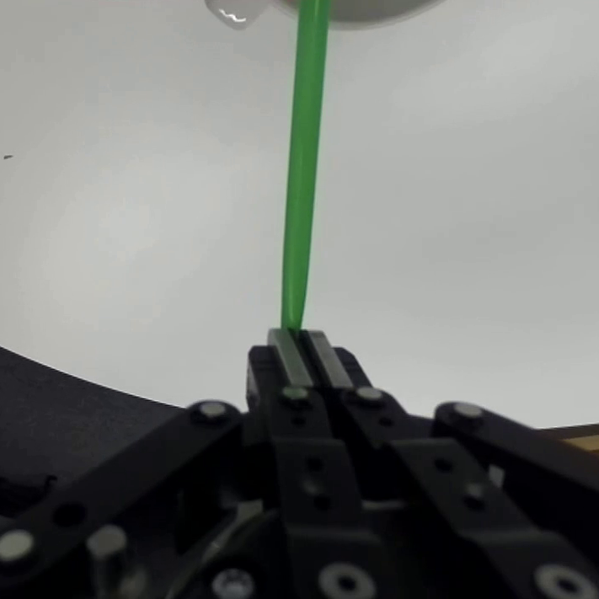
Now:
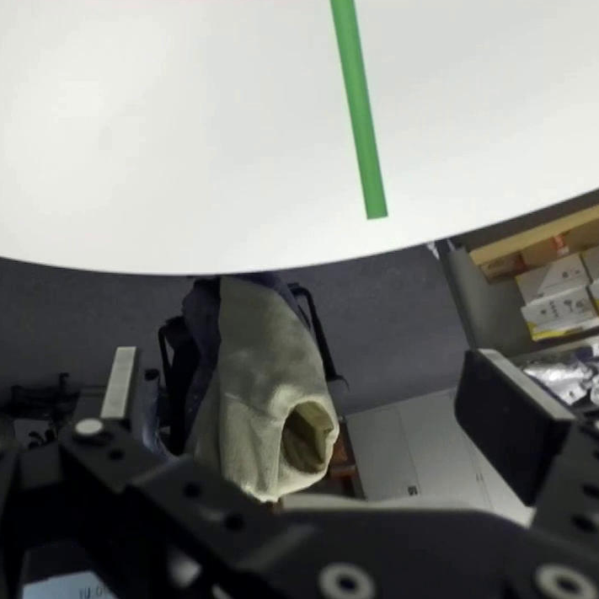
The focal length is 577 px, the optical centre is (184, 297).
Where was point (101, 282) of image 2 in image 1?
[112, 392]
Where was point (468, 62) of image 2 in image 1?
[513, 271]
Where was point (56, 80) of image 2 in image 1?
[107, 205]
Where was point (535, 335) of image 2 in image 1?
hidden
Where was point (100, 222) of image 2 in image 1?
[119, 343]
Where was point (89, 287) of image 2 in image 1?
[99, 394]
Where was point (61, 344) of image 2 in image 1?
[57, 445]
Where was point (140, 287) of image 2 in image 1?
[149, 405]
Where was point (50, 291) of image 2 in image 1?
[59, 389]
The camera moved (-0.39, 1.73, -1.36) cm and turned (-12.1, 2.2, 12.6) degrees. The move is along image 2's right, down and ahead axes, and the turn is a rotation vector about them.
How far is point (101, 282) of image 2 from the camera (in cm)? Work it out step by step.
Same point in image 1: (112, 392)
Lens distortion: small
Corrected for the turn = (112, 392) rotated by (12.1, -2.2, -12.6) degrees = (100, 286)
Disparity in y = 286 - 282 = 4 px, too small to triangulate
Estimated depth ~ 256.5 cm
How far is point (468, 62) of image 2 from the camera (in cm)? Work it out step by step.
Same point in image 1: (513, 271)
Lens distortion: small
Corrected for the turn = (513, 271) rotated by (12.1, -2.2, -12.6) degrees = (471, 77)
Disparity in y = 77 - 62 = 15 px
Pixels from centre = 77 - 297 = -220 px
Depth = (focal length * move down - pixels from centre * move ahead) / disparity = (577 * 1.73 - (-220) * (-1.36)) / 15 = (998.21 - 299.2) / 15 = 699.01 / 15 = 46.6 cm
